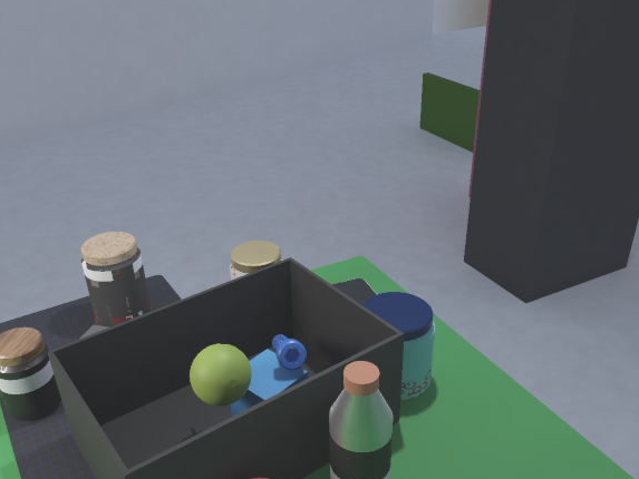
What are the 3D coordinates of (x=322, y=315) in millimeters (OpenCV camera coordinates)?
(4, 91, 764)

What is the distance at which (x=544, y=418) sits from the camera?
2.337 feet

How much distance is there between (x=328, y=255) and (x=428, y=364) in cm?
180.7

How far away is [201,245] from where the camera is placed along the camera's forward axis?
8.631ft

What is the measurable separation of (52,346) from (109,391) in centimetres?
19.0

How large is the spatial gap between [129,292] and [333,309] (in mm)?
282

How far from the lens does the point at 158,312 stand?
69.7cm

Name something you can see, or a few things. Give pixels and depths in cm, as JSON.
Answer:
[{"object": "bottle", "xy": [360, 447], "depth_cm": 54.4}, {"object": "bolt", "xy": [289, 352], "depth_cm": 68.0}, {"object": "jar", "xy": [115, 277], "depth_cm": 81.6}]

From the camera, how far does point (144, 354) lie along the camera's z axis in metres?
0.706

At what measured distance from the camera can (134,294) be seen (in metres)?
0.842

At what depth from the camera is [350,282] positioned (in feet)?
3.122

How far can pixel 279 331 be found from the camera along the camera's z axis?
2.700ft

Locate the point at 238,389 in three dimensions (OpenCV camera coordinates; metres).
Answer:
(-0.081, 0.149, 0.630)

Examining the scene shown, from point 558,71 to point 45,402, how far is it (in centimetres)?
164.8

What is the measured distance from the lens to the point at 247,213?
2.886 meters
